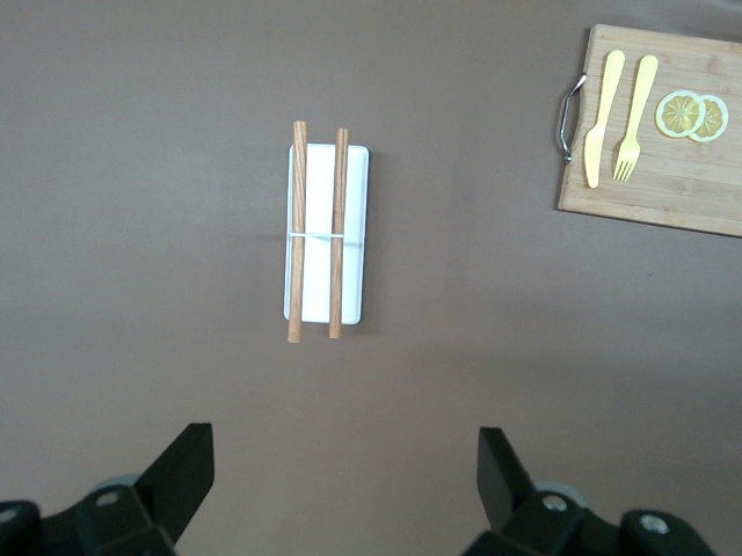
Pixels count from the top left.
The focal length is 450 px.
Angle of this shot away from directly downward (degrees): 5°
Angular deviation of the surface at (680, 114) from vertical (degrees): 88°
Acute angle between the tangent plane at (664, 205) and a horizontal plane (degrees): 4°
